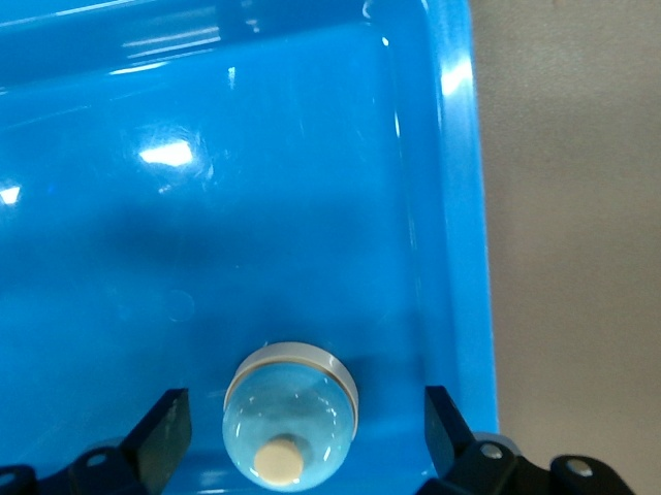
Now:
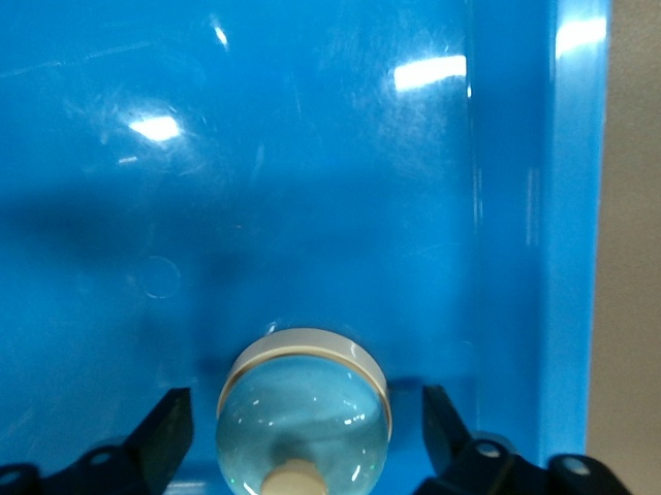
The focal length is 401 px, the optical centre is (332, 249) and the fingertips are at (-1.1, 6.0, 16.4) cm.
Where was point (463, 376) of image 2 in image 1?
[414, 381]
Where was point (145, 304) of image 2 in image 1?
[168, 325]
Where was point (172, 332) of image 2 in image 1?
[189, 347]
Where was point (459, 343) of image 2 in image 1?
[407, 353]
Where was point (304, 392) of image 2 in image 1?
[288, 390]
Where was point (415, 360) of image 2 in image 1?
[377, 369]
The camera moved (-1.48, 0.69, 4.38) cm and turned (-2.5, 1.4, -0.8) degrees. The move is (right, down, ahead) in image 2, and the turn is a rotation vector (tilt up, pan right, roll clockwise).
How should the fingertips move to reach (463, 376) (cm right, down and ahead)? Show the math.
In image 1: (414, 381)
Lens distortion: small
With the camera's turn undone = (414, 381) rotated by (2.5, -1.4, 0.8) degrees = (401, 362)
Shift in x = 401 - 463 = -62 px
Pixels from centre = 401 - 332 = 69 px
Depth = (focal length · move right - pixels from centre · move ahead) / shift = (401 · (-1.48) - 69 · 4.38) / (-62) = (-593.48 - 302.22) / (-62) = -895.7 / (-62) = 14.4 cm
Right of the camera = (x - centre x) · depth / focal length = (463 - 332) · 14.4 / 401 = 4.7 cm
Down from the camera = (y - centre y) · depth / focal length = (376 - 249) · 14.4 / 401 = 4.6 cm
From the fingertips = (right, down, depth) - fingertips = (4.7, 4.6, 14.4) - (-1.1, 6.0, 16.4) = (5.8, -1.4, -2.0) cm
Between the fingers? no
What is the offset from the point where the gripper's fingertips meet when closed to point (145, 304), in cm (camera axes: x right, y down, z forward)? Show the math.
In image 1: (168, 325)
Lens distortion: small
With the camera's turn undone = (168, 325) rotated by (2.5, -1.4, 0.8) degrees = (157, 305)
Shift in x = 157 - 145 = 12 px
Pixels from centre = 157 - 332 = -175 px
Depth = (focal length · move right - pixels from centre · move ahead) / shift = (401 · (-1.48) - (-175) · 4.38) / 12 = (-593.48 - (-766.5)) / 12 = 173.02 / 12 = 14.4 cm
Right of the camera = (x - centre x) · depth / focal length = (145 - 332) · 14.4 / 401 = -6.7 cm
Down from the camera = (y - centre y) · depth / focal length = (304 - 249) · 14.4 / 401 = 2.0 cm
From the fingertips = (right, down, depth) - fingertips = (-6.7, 2.0, 14.4) - (-1.1, 6.0, 16.4) = (-5.6, -4.0, -2.0) cm
Between the fingers? no
